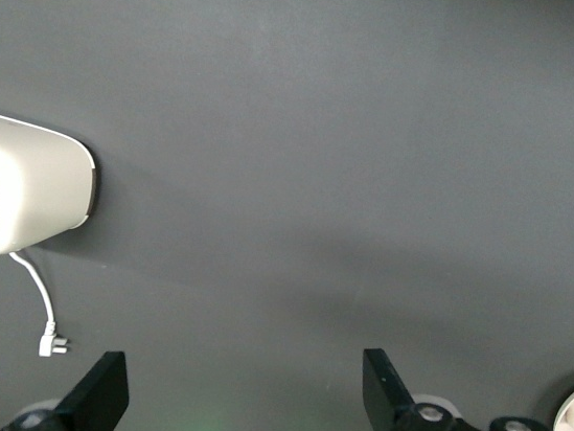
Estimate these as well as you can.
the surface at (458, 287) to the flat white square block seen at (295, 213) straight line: not in view
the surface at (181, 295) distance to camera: 23.9 inches
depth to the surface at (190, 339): 24.5 inches
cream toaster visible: yes
